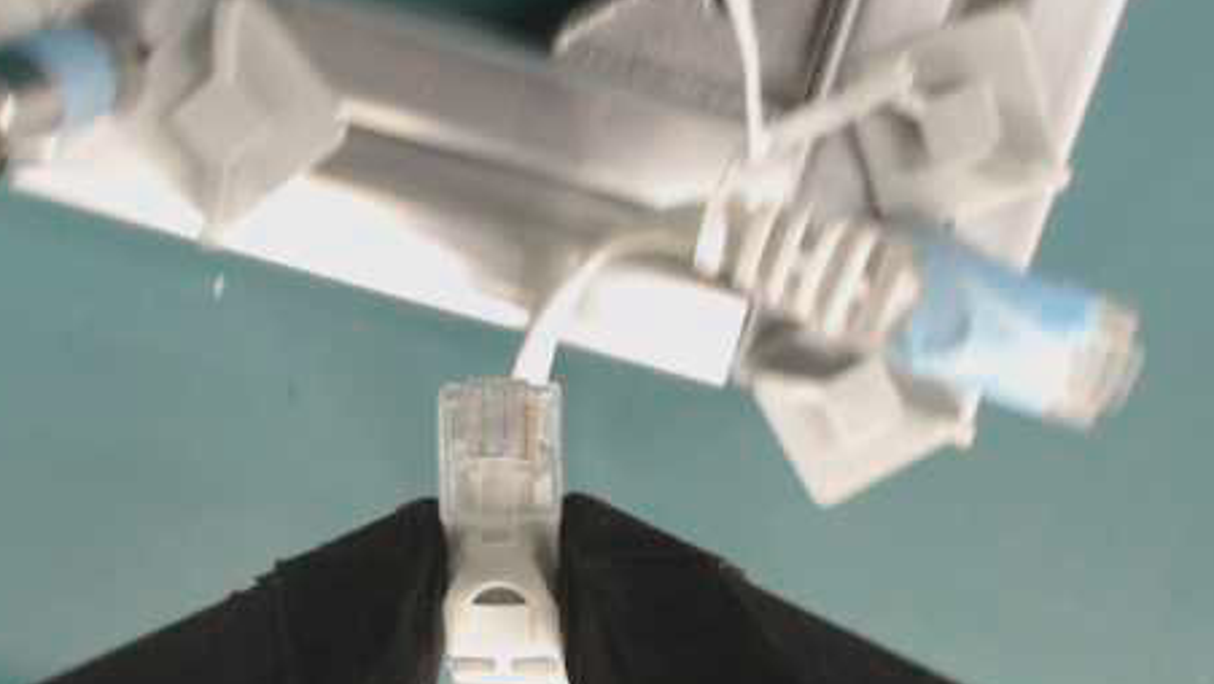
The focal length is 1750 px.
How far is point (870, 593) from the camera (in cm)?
24.3
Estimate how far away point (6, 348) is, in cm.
23.6
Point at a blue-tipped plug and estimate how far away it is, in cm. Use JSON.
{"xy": [1008, 329], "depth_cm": 16.5}
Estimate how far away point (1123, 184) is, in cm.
22.6
